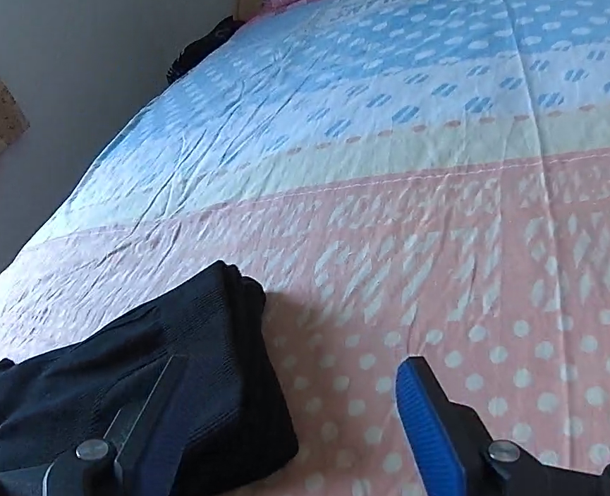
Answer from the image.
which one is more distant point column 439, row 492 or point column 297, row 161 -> point column 297, row 161
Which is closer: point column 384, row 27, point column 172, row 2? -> point column 384, row 27
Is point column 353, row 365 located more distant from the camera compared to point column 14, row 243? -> No.
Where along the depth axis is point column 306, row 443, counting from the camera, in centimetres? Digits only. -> 21.6
